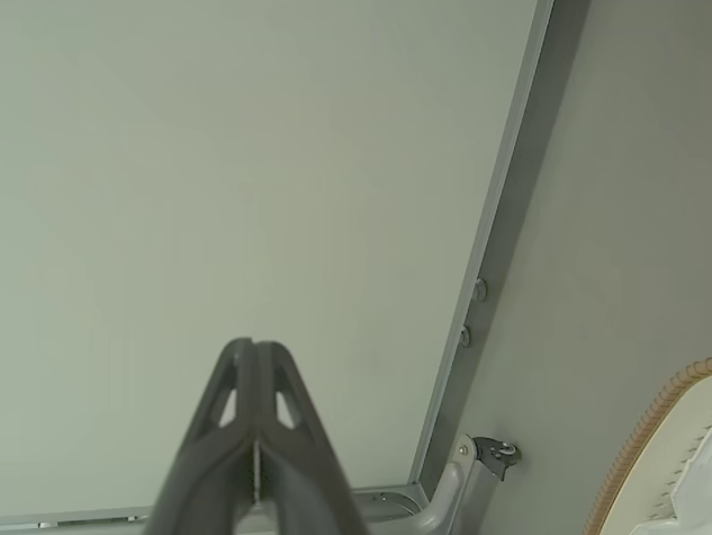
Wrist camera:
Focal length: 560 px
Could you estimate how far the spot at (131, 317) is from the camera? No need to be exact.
About 72 cm from the camera.
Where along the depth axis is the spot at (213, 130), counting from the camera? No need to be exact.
Around 65 cm.
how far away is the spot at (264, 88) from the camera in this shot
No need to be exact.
Roughly 65 cm.
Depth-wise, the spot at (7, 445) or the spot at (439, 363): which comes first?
Going with the spot at (7, 445).
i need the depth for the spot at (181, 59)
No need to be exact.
61 cm or so.
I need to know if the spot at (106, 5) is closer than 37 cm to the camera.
nope
